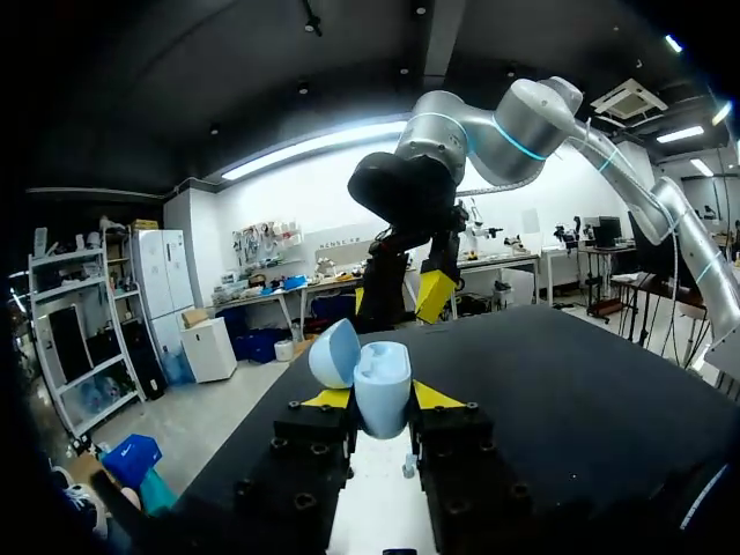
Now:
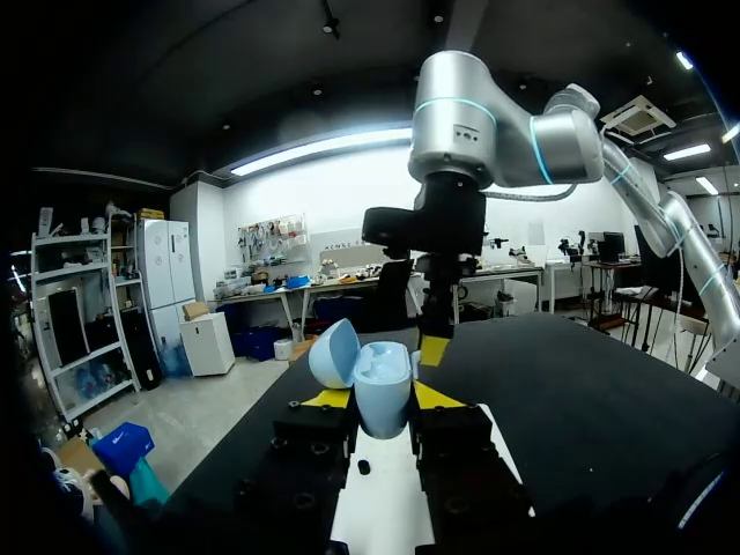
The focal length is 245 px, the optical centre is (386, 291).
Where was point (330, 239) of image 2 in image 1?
[324, 238]
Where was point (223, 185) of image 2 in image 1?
[215, 190]
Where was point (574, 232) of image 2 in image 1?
[569, 219]
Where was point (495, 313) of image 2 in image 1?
[493, 303]
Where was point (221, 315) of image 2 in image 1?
[220, 320]
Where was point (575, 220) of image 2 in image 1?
[569, 206]
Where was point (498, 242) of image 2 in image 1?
[493, 231]
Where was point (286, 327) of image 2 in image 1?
[285, 328]
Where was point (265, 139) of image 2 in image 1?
[254, 142]
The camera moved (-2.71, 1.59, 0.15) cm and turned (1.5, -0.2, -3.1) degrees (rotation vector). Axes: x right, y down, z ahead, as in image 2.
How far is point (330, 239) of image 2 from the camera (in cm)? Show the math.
Same point in image 1: (324, 238)
Lens distortion: small
With the camera's turn undone = (324, 238) rotated by (-1.5, 0.2, 3.1) degrees = (328, 241)
Disparity in x = 328 - 330 = -2 px, too small to triangulate
Depth ≈ 307.0 cm
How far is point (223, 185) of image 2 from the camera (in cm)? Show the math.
Same point in image 1: (215, 190)
Lens distortion: too large to triangulate
Depth ≈ 305.9 cm
